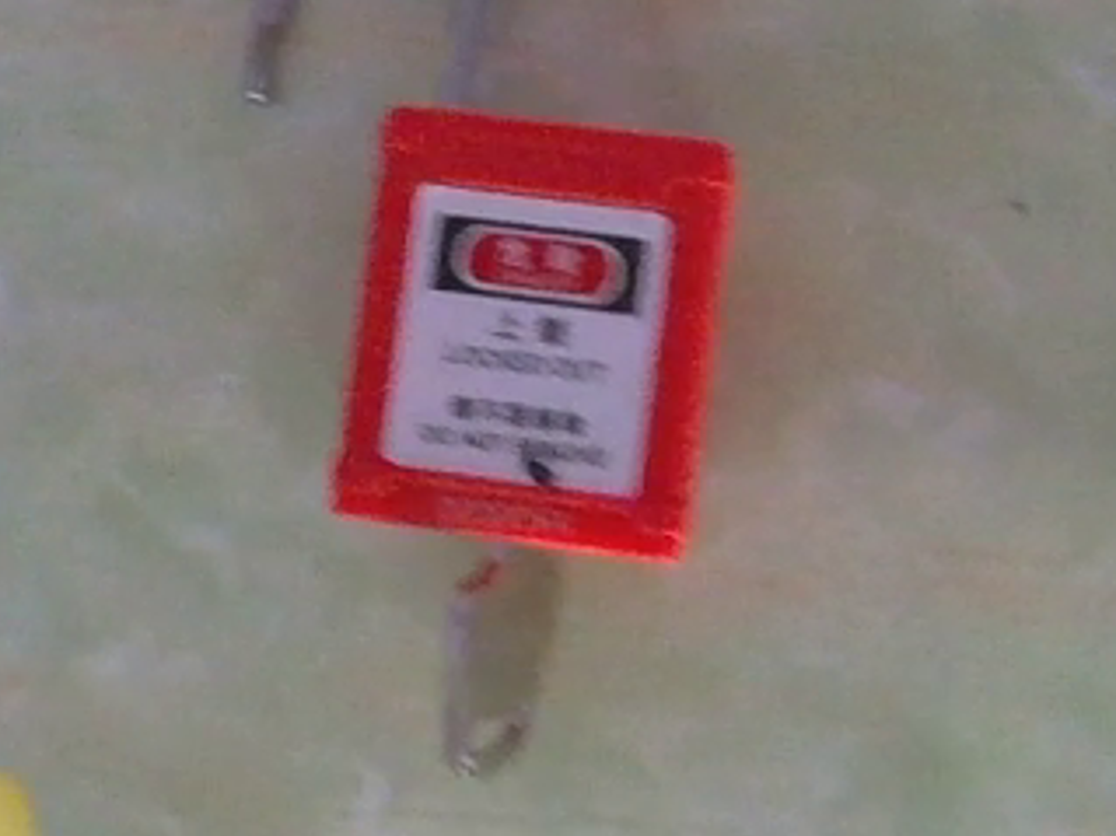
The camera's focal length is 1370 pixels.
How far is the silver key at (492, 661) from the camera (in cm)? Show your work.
Real size ≈ 1.1 cm
Endpoints: (446, 653), (539, 671)
Size in the image = √((539 − 446)² + (671 − 653)²) = 95 px
Distance from the camera = focal length × real size / size in the image = 1370 × 1.1 / 95 = 15.9 cm
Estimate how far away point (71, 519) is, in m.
0.169
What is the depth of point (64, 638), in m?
0.168
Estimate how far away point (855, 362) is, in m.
0.163
